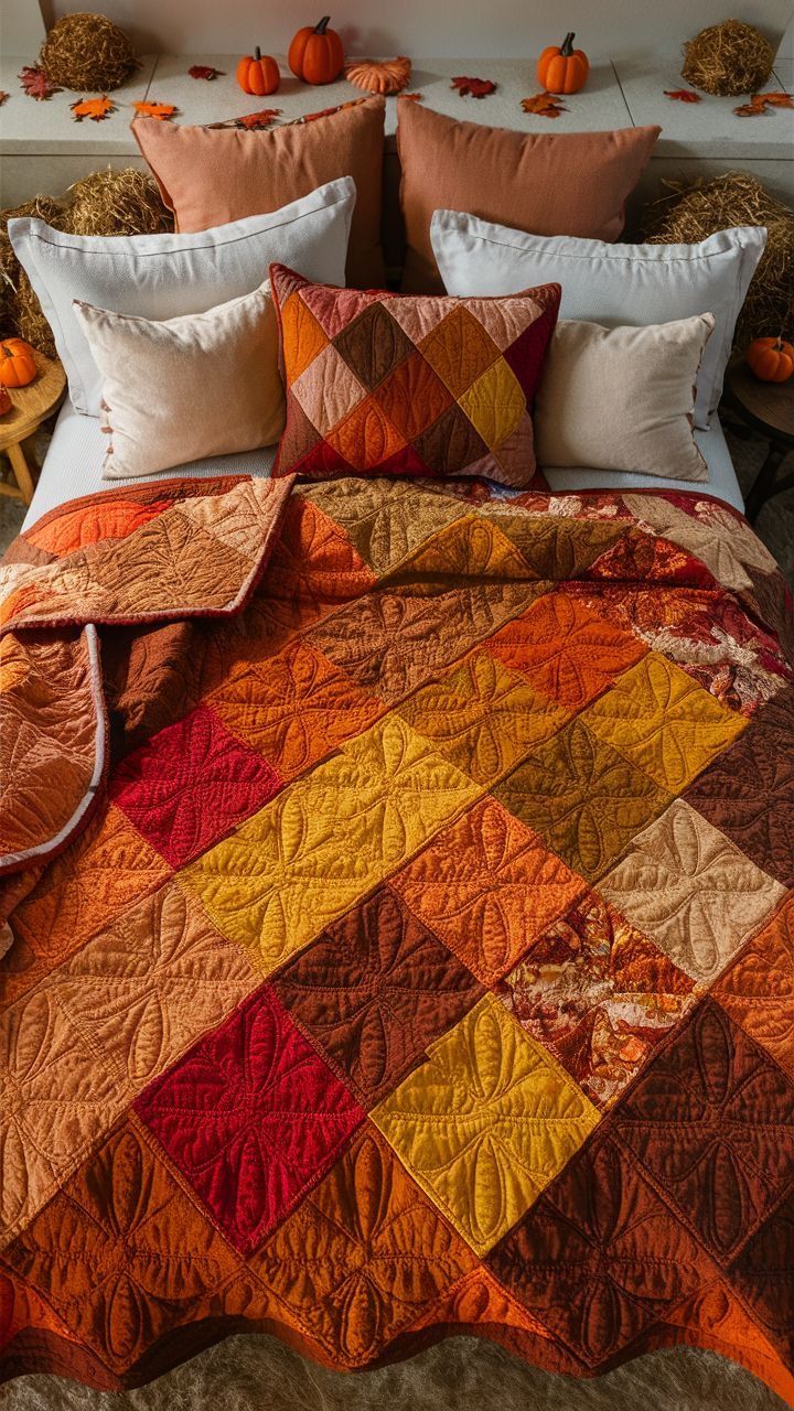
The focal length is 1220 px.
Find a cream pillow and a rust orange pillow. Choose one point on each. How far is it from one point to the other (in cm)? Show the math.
Cream pillow: at (185, 384), depth ≈ 229.9 cm
Rust orange pillow: at (408, 381), depth ≈ 227.3 cm
Difference in the image plane ≈ 42.2 cm
Depth difference = 229.9 - 227.3 = 2.6 cm
Total distance = √(difference in the image plane² + depth difference²) = √(42.2² + 2.6²) = 42.3 cm
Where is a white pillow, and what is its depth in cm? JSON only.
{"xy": [175, 270], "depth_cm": 236.8}
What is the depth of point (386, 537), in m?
2.191
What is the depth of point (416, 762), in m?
1.967
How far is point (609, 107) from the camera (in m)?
2.781
